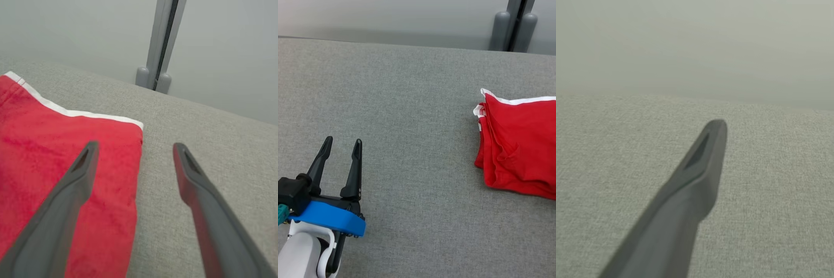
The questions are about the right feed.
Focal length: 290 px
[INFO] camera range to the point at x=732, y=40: 641 mm.
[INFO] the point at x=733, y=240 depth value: 220 mm.
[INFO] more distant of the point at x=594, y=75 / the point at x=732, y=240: The point at x=594, y=75.
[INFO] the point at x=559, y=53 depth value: 762 mm.
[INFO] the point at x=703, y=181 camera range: 81 mm.
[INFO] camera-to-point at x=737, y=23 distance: 616 mm.
